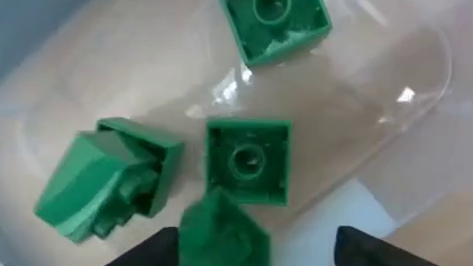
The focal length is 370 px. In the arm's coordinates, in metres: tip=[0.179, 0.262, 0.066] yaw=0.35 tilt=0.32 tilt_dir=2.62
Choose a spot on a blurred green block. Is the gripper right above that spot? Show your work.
Blurred green block: at (223, 255)
Spot straight below the gripper: (273, 210)
Gap right in the picture ≈ -0.014 m
Gap up in the picture ≈ -0.008 m
Picture right, in the arm's axes = (cos(yaw), sin(yaw)) = (cos(0.35), sin(0.35)) = (0.939, 0.343)
Picture up, in the arm's axes = (-sin(yaw), cos(yaw)) = (-0.343, 0.939)
Move = gap right × picture right + gap up × picture up = -0.014 × (0.939, 0.343) + (-0.008) × (-0.343, 0.939) = (-0.010, -0.012) m
Goal = tip + move = (0.179, 0.262) + (-0.010, -0.012) = (0.169, 0.250) m
Distance to move = √((-0.010)² + (-0.012)²) = 0.016 m
Lined up (within 0.02 m)? 0.016 < 0.02, so yes
